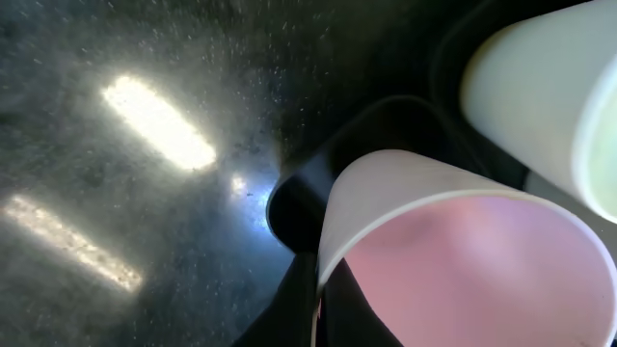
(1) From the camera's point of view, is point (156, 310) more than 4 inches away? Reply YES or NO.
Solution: YES
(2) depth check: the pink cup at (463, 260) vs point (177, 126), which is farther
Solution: Point (177, 126)
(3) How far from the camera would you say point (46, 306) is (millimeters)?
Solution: Approximately 185 millimeters
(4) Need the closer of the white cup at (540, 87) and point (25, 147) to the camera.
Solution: The white cup at (540, 87)
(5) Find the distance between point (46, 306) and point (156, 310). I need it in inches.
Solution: Approximately 2.4 inches
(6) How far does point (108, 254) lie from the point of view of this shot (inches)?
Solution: Approximately 7.1 inches
